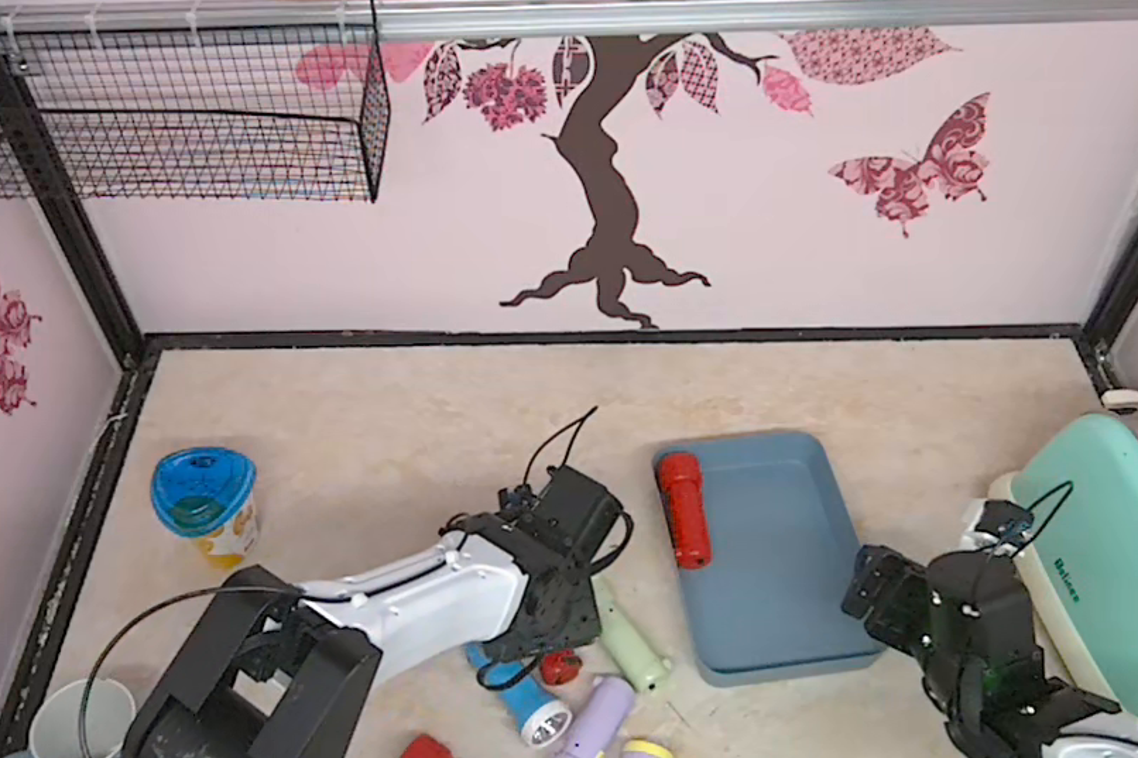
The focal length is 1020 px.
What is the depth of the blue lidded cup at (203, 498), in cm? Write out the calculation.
Edges: (203, 443), (203, 552)
Actual span ≈ 10.5 cm
Span in the image = 552 - 443 = 109 px
Distance from the camera = focal length * actual span / span in the image = 1020 * 10.5 / 109 = 98.3 cm
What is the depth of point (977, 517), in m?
0.813
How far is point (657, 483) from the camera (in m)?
1.060
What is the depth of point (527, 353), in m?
1.247
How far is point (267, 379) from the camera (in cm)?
121.0
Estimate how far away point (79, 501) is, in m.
1.147
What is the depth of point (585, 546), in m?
0.792
